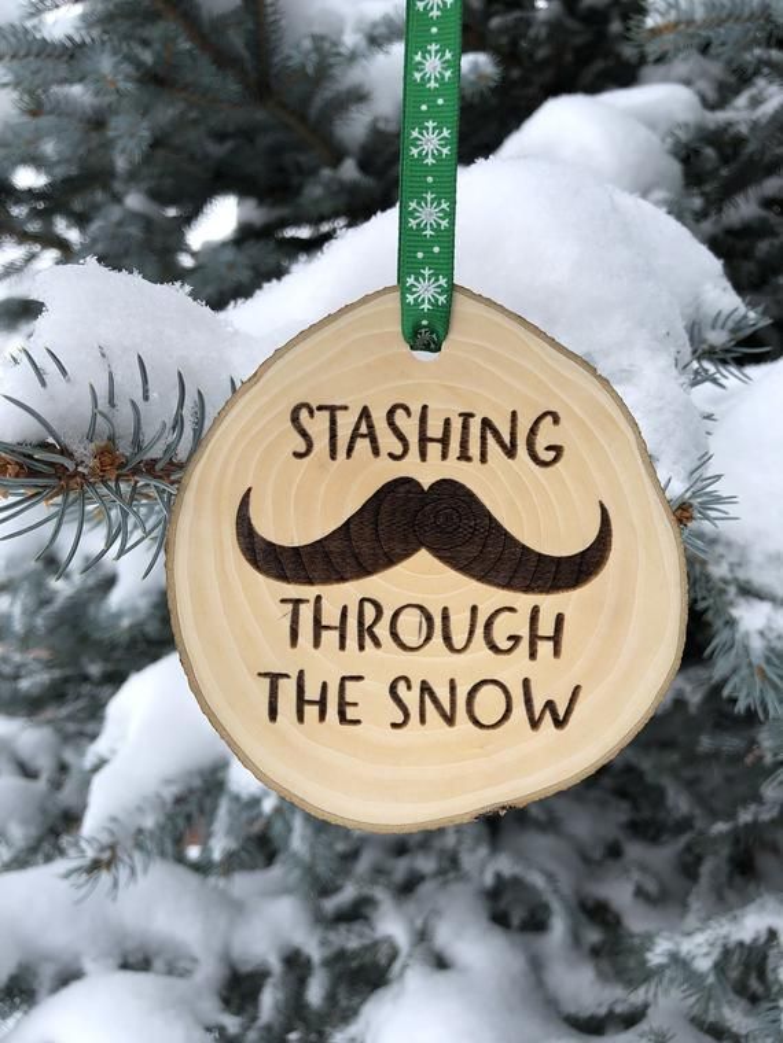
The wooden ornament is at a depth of 21 centimeters.
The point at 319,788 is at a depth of 21 centimeters.
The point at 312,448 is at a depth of 21 centimeters.
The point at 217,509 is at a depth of 21 centimeters.
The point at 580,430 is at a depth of 21 centimeters.
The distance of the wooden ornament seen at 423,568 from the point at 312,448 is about 3 centimeters.
